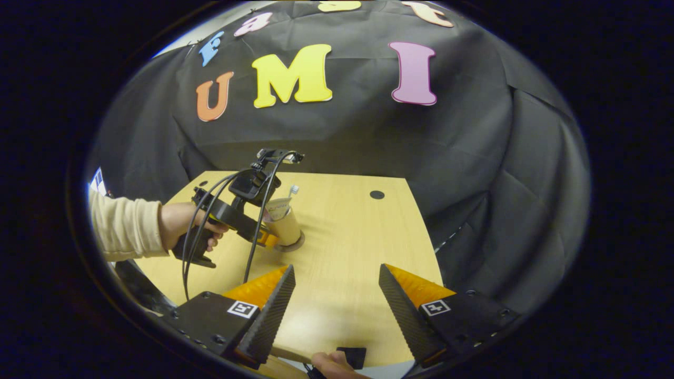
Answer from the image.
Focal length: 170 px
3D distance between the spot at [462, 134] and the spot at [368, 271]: 0.603 m
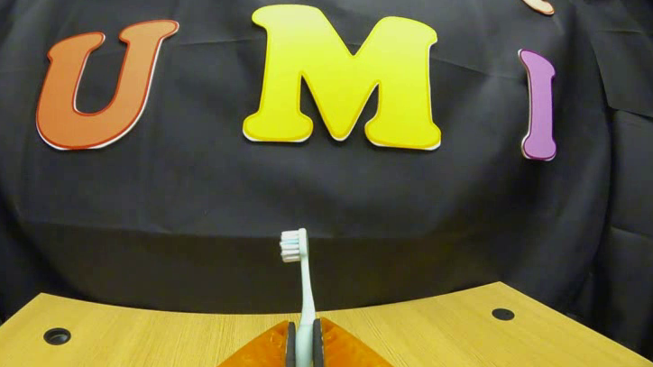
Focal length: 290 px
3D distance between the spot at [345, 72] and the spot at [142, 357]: 0.597 m
